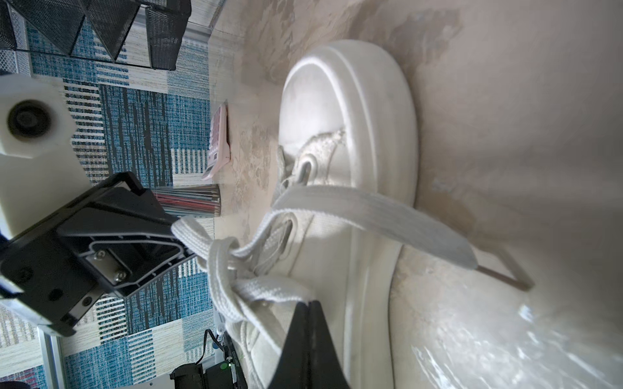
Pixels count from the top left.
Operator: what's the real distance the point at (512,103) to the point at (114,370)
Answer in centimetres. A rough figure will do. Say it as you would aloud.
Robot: One hundred four centimetres
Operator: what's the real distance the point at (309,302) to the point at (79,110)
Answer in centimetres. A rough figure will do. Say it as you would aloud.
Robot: Seventy-four centimetres
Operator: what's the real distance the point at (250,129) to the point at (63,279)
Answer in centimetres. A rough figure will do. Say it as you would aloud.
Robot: Twenty-five centimetres
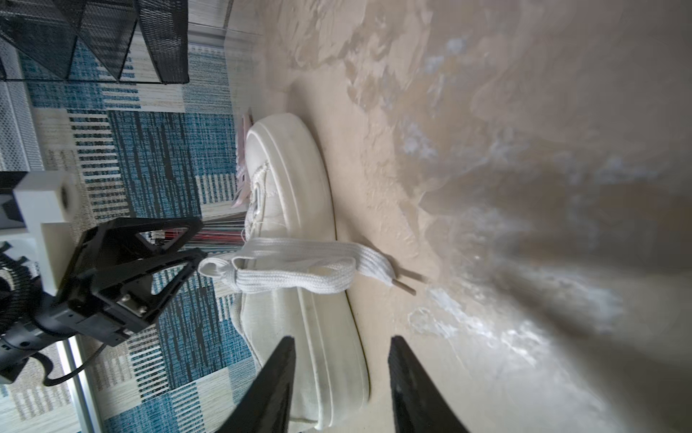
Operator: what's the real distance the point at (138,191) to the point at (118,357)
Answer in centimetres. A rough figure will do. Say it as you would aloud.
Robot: Thirty-nine centimetres
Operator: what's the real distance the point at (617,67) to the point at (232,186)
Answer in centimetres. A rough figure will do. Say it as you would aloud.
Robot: Seventy-one centimetres
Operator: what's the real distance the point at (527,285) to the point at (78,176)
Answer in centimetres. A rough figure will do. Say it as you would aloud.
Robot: Seventy-six centimetres
